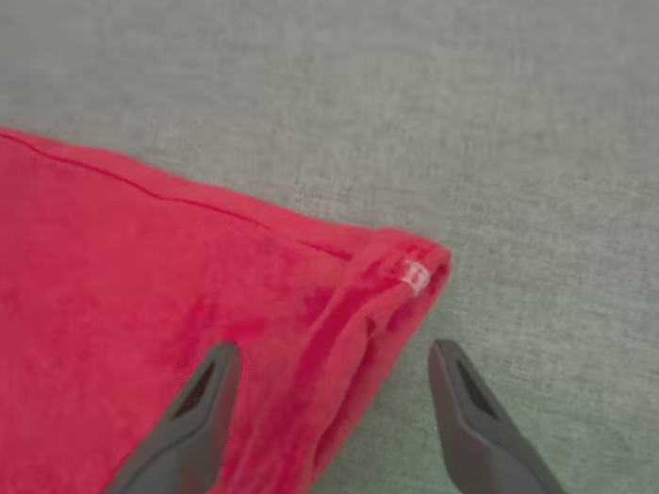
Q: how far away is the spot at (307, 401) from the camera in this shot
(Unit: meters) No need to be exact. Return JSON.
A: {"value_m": 0.11}
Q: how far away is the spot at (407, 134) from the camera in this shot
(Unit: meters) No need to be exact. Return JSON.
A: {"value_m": 0.15}
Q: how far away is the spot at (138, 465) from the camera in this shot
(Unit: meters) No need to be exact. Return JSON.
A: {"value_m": 0.07}
